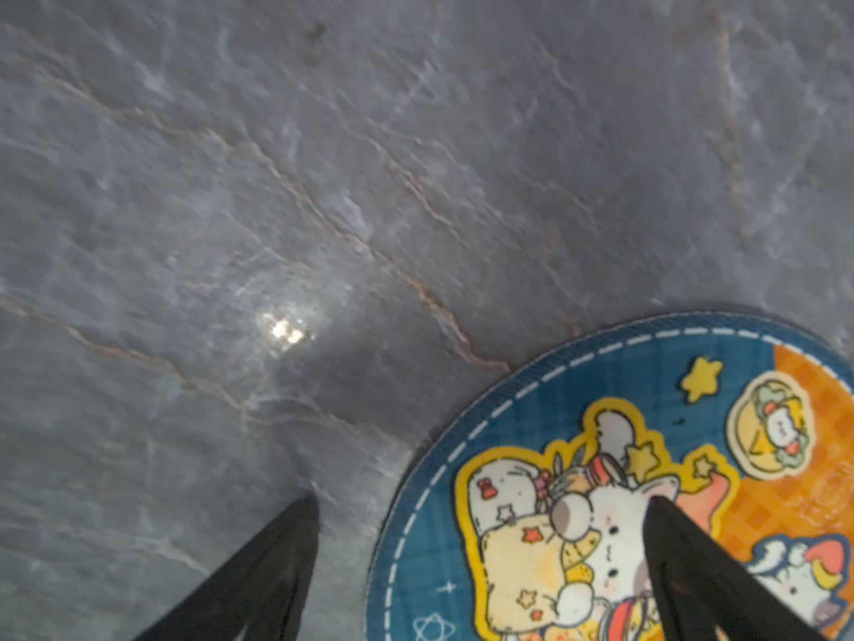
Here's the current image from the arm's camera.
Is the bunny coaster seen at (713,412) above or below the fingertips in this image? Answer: above
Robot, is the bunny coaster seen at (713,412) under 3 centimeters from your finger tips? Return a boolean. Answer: false
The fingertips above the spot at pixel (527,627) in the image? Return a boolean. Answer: true
